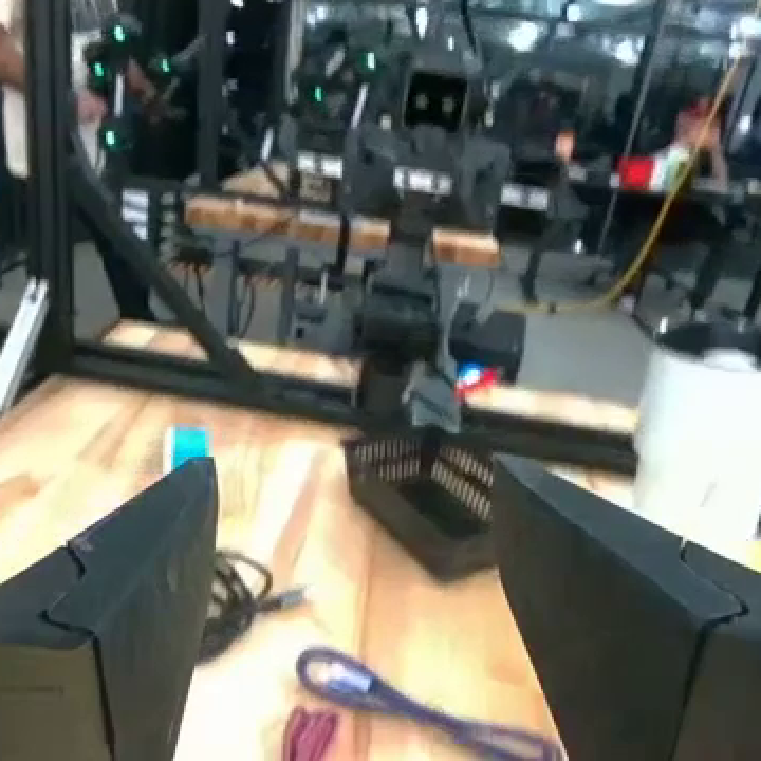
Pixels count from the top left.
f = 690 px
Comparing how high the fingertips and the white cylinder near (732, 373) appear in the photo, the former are lower.
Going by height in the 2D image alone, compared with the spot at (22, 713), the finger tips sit higher.
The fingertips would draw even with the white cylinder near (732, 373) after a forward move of 334 mm.
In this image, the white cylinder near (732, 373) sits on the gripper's right.
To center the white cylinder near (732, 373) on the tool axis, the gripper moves 274 mm right and 101 mm down.
